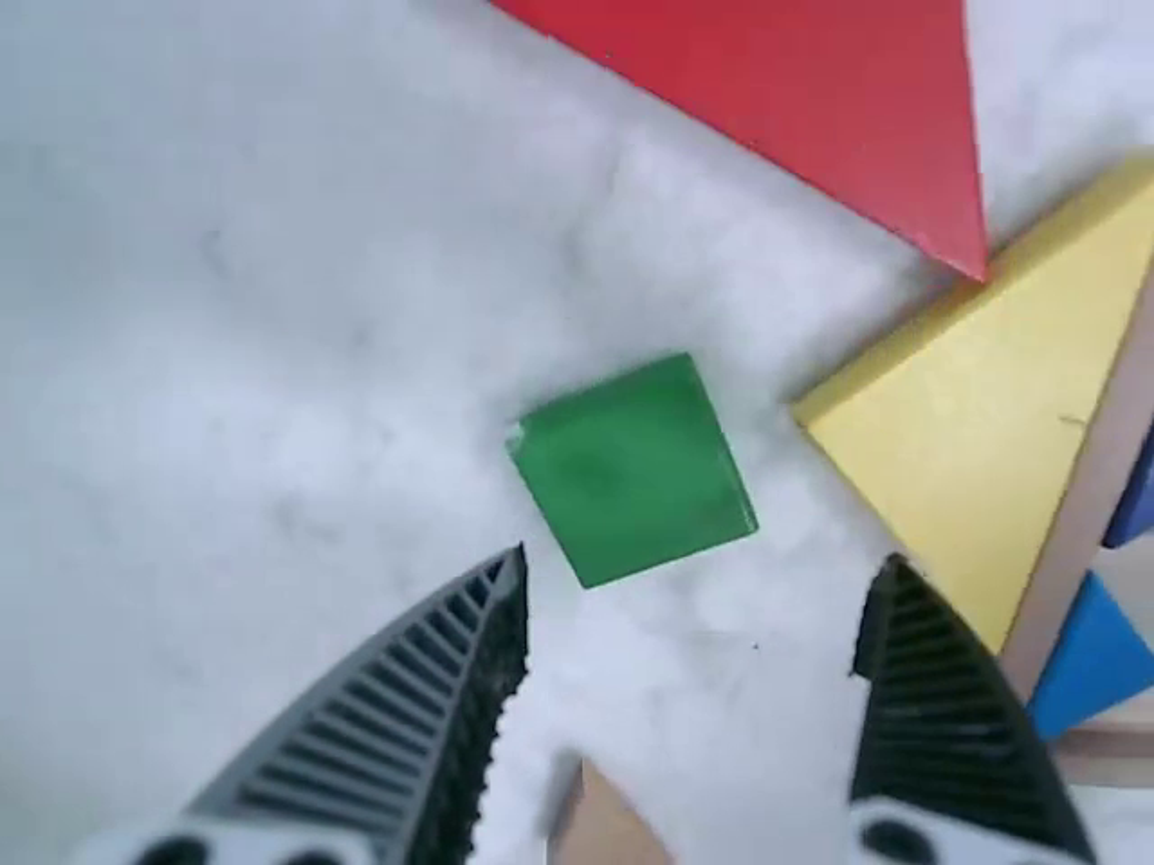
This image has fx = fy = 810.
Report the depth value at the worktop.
The distance between the lens and the worktop is 14.2 cm.
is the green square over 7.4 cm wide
No
